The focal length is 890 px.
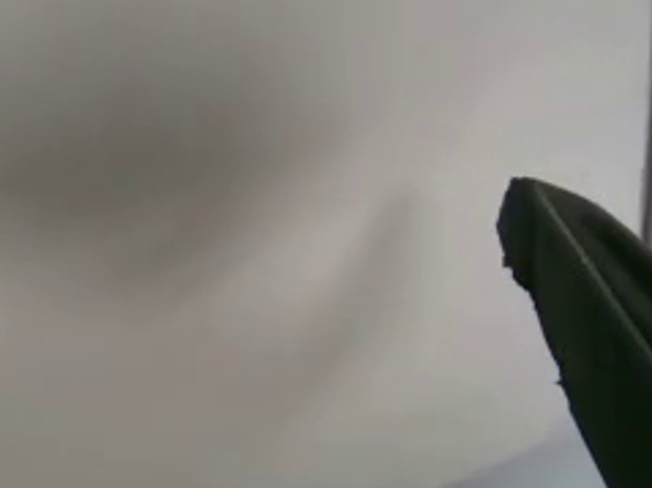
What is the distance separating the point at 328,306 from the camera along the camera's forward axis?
215 mm

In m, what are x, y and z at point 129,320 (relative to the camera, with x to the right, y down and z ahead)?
(-0.040, 0.016, 0.180)

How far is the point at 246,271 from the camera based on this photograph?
0.185 m

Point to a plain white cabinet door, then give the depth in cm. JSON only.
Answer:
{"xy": [137, 58], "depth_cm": 12.2}

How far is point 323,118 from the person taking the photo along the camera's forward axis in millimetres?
153

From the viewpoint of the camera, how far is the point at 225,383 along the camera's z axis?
0.226 meters

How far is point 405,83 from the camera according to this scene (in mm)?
155

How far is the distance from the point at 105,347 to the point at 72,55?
8.5 cm

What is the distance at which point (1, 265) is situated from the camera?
0.146 m

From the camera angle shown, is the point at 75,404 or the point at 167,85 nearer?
the point at 167,85

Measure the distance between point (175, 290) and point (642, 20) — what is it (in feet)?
0.317

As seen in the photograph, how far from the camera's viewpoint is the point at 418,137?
0.563 feet

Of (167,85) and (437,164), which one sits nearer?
(167,85)

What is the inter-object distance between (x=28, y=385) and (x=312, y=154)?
8.0cm

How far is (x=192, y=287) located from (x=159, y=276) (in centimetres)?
1.1

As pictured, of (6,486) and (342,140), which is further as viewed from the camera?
(6,486)

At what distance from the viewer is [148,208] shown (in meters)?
0.152

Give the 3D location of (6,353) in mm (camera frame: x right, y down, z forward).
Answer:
(-63, 22, 170)
